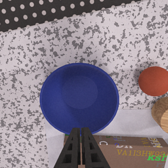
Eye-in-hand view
Question: depth of the box located at [131, 155]
1) 3.6 inches
2) 9.7 inches
3) 5.9 inches
Answer: 2

Question: What's the 3D distance the box located at [131, 155] to the point at [79, 107]?
1) 3.2 inches
2) 9.2 inches
3) 6.5 inches
4) 4.6 inches
Answer: 4

Question: The ball located at [155, 81] is how far from the camera?
1) 4.4 inches
2) 7.6 inches
Answer: 2

Question: how far the cylinder located at [166, 114] from the ball located at [155, 81]
1) 0.7 inches
2) 1.6 inches
3) 2.4 inches
4) 1.1 inches
Answer: 3

Question: Camera-to-bowl located at [79, 98] range?
1) 17.0 inches
2) 9.3 inches
3) 5.1 inches
Answer: 2

Question: From this vantage point, how far off is the cylinder located at [166, 114]?
1) 2.1 inches
2) 4.3 inches
3) 8.5 inches
Answer: 3

